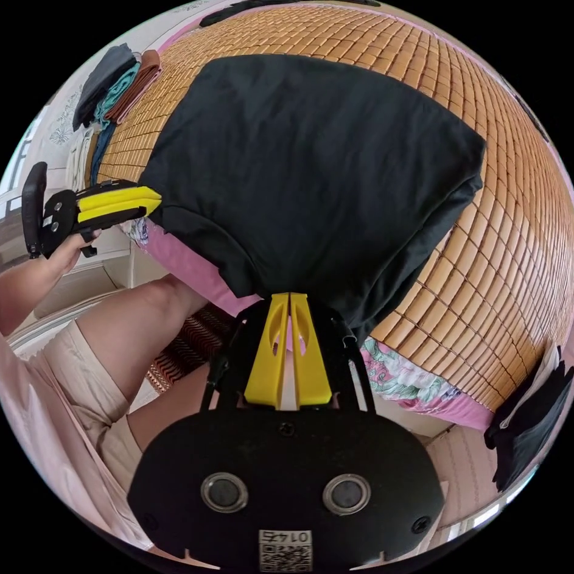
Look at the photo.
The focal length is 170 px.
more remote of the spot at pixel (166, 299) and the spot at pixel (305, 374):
spot at pixel (166, 299)
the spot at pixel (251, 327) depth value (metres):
0.089
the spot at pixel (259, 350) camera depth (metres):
0.076
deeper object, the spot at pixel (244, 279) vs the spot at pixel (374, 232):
spot at pixel (244, 279)
